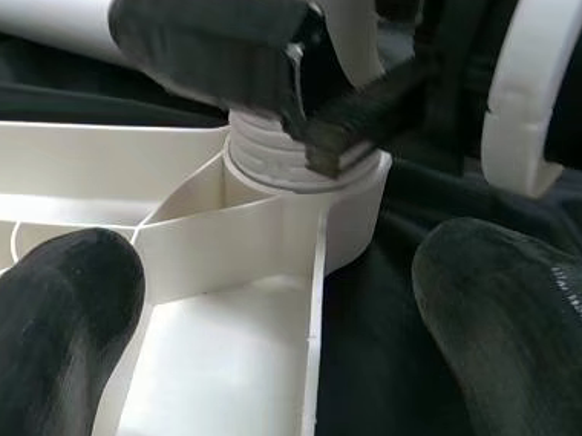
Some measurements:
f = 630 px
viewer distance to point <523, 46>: 11.0 centimetres
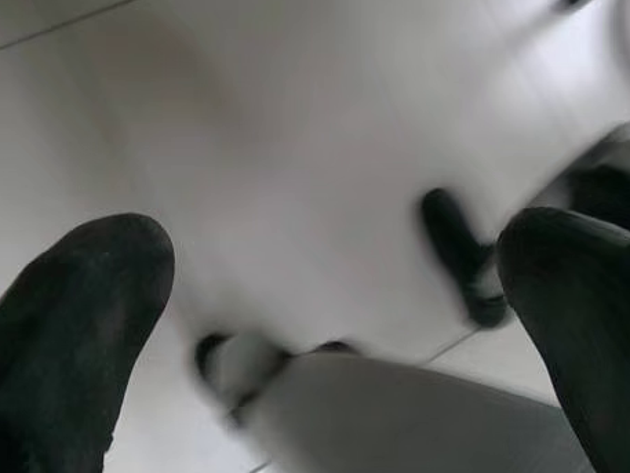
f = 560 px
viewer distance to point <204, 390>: 59.9 centimetres
